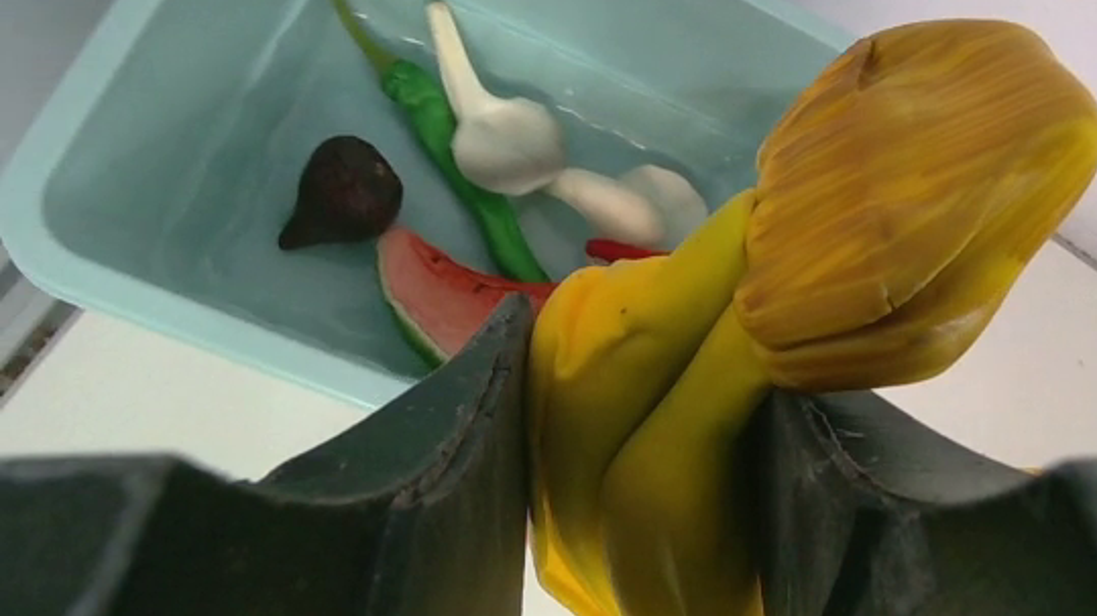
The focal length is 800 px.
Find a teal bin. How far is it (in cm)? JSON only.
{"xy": [147, 192], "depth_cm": 30.6}
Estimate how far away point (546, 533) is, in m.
0.116
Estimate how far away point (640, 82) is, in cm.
42.2
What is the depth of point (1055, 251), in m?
0.551
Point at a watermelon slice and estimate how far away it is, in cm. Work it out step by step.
Pixel: (440, 299)
Endpoints: (430, 362), (465, 267)
Size in the image = sqrt((465 - 430)**2 + (362 - 267)**2) = 101 px
True size ~ 5.0 cm
Distance = focal length * true size / size in the image = 800 * 5.0 / 101 = 39.6 cm
